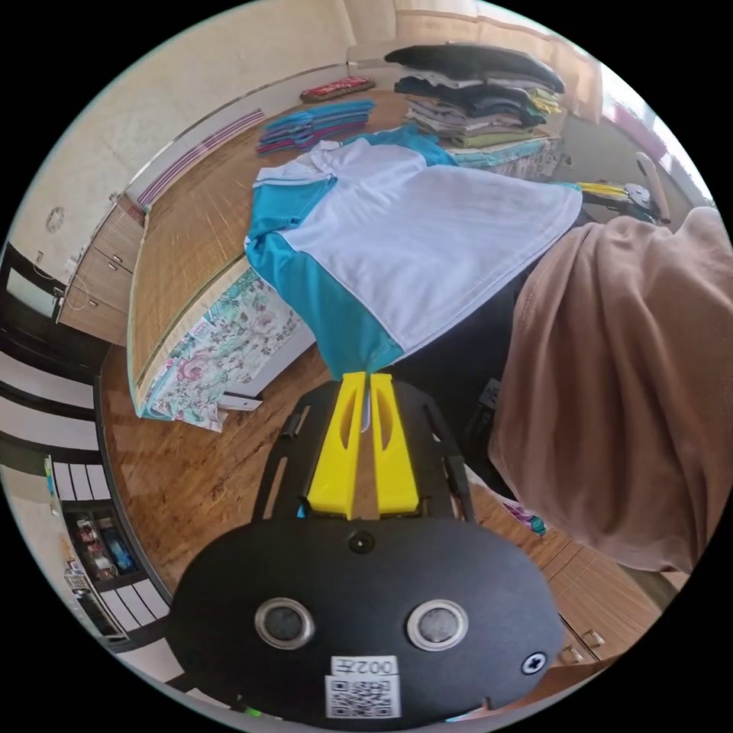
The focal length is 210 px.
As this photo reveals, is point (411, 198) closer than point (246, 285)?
Yes

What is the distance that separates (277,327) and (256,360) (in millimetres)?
133

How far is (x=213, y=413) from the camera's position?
2.073 feet

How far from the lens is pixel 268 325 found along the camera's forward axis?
545 millimetres

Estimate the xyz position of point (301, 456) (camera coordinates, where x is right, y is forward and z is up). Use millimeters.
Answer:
(-26, 74, -31)

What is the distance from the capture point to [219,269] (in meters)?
0.388

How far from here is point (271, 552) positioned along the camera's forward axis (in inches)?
1.62

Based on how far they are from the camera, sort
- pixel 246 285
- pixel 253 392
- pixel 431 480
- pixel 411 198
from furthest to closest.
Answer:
pixel 253 392, pixel 246 285, pixel 411 198, pixel 431 480

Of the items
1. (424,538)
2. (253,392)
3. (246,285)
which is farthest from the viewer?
(253,392)

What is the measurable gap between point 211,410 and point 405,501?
2.648 ft

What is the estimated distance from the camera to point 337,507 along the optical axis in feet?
0.196

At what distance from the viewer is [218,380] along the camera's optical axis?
545 millimetres

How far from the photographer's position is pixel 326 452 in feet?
0.249

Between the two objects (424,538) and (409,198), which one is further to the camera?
(409,198)

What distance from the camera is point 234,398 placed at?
2.424 ft

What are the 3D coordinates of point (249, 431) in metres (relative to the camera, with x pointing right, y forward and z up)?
(-0.579, 0.908, -0.280)

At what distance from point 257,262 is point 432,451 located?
45.1cm

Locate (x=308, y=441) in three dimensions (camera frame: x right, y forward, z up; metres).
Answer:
(-0.024, 0.079, -0.027)

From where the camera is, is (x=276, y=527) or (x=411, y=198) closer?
(x=276, y=527)

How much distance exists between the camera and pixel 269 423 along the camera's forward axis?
0.903m

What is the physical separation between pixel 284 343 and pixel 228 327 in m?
0.214

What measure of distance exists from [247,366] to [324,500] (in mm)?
651

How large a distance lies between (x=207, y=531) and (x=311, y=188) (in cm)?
162.8
